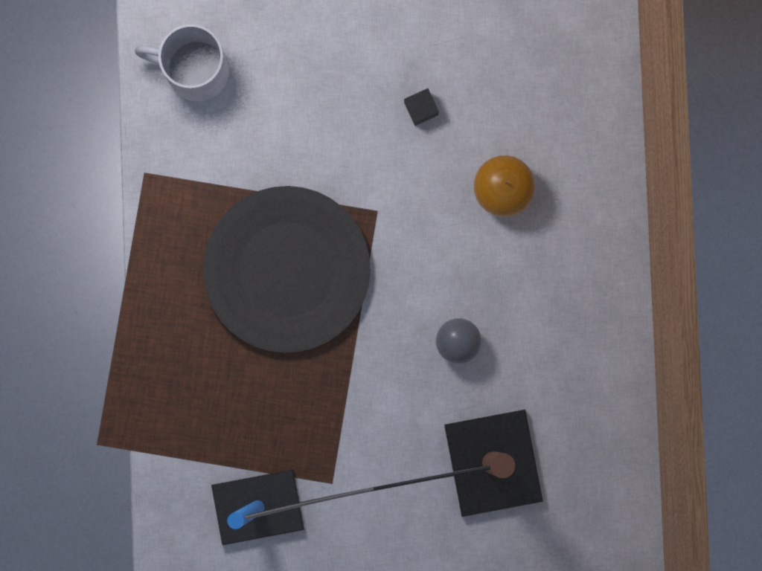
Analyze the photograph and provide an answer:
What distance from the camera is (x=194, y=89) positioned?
2.668 meters

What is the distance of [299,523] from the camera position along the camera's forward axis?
8.891 ft

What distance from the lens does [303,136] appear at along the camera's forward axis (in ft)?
9.053

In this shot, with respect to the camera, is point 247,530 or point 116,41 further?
point 116,41

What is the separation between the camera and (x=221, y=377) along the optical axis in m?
2.738

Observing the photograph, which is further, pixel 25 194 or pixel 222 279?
pixel 25 194

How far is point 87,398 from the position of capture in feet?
12.023

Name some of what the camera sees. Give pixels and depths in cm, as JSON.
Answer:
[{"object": "mug", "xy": [190, 62], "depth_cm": 276.2}, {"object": "block", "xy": [421, 106], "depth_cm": 272.8}]

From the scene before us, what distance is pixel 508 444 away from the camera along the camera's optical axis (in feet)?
8.913

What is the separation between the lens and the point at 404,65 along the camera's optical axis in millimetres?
2766

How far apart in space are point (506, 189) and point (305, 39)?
0.337 metres

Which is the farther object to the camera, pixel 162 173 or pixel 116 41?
pixel 116 41

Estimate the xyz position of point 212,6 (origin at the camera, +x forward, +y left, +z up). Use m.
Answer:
(2.771, 0.221, 0.366)

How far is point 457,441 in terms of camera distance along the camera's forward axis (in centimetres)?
271.7

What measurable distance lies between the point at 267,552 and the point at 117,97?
122.8 centimetres

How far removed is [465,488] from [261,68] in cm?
60.7

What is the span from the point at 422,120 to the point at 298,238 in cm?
22.1

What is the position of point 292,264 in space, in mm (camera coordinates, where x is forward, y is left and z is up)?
(2743, 115, 27)
